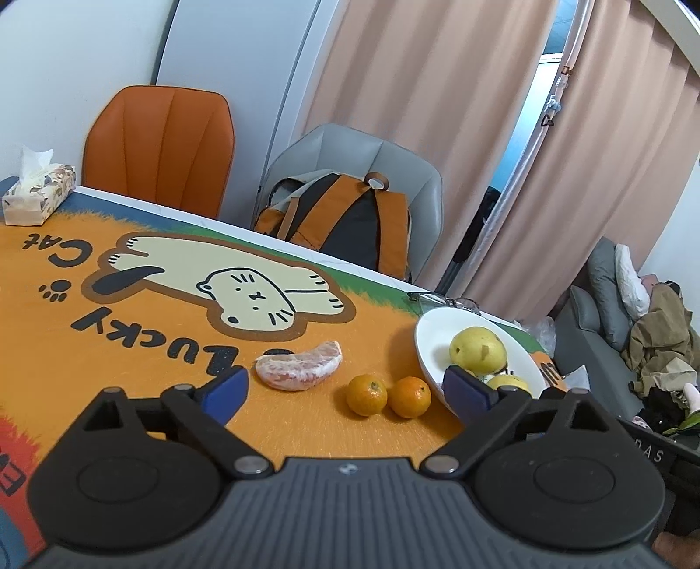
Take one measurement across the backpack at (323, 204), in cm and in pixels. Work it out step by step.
Physical size ≈ 34.7 cm
Endpoints: (273, 187), (409, 233)
Size in pixels = √((409 − 273)² + (233 − 187)²) = 144 px
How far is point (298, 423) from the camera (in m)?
0.27
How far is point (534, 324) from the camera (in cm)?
190.3
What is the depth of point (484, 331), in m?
0.37
